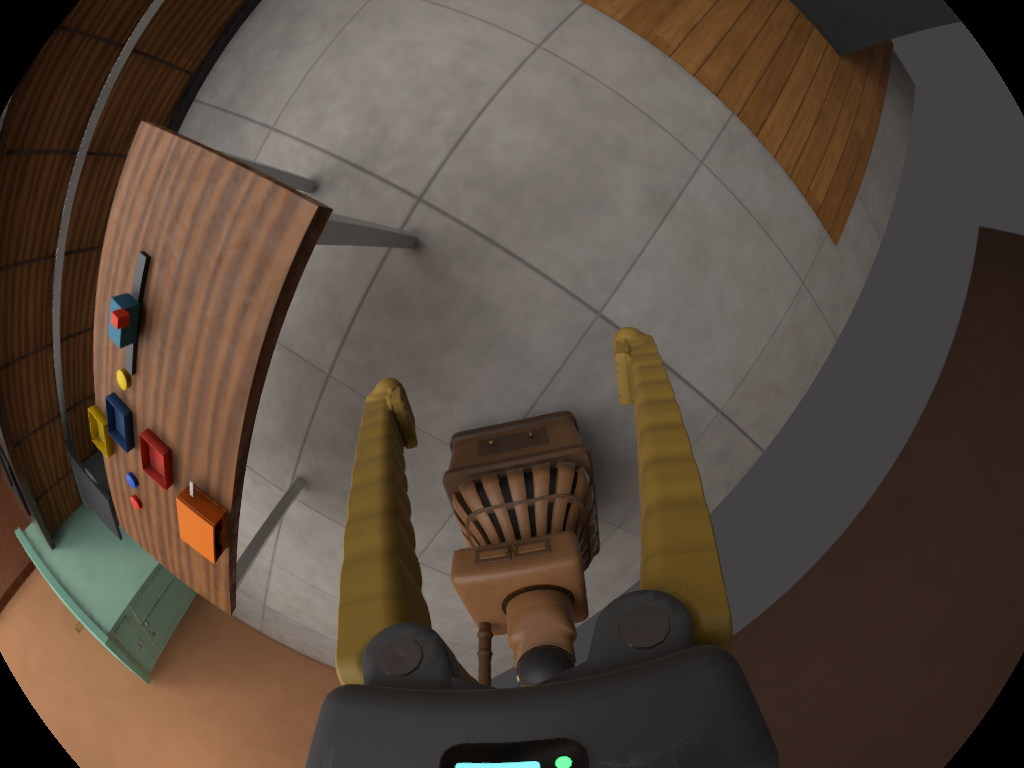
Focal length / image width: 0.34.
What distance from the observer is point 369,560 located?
3.19 inches

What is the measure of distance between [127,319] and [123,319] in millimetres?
11

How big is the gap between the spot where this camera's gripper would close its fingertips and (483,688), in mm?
199

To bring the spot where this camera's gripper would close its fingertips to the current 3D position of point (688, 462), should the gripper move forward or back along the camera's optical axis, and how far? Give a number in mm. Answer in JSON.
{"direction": "back", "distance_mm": 142}

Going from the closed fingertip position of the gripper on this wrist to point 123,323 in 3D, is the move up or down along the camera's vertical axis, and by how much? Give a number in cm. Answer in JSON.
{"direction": "up", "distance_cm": 10.6}

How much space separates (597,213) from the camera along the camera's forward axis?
45.40 inches

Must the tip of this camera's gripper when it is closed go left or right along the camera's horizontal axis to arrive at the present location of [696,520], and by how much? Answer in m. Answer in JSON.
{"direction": "right", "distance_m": 0.045}

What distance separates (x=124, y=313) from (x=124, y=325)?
0.02 meters

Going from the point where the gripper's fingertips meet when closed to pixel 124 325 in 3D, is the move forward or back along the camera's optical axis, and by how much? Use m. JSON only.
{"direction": "forward", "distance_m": 0.108}

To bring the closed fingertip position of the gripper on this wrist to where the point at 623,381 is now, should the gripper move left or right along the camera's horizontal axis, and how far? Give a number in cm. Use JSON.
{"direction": "right", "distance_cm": 6.5}

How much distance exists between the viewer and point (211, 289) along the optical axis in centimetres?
41.7

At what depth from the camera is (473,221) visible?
3.776ft

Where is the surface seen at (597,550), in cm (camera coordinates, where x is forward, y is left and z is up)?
(128.7, -35.0, -68.2)

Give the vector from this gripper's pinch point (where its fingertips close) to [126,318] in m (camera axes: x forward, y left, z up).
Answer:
(0.107, 0.698, 0.116)

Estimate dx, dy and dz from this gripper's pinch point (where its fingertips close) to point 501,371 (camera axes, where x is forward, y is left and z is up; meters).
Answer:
(1.123, 0.040, 0.046)

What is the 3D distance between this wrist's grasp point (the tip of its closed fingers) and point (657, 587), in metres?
0.18

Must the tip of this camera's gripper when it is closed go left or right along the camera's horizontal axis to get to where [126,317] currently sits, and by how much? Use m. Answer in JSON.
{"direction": "left", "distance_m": 0.697}

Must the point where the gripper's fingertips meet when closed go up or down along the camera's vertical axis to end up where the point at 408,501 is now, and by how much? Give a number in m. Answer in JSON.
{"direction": "down", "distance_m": 0.053}

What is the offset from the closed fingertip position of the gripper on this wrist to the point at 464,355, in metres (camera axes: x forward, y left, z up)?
(1.094, 0.182, 0.107)
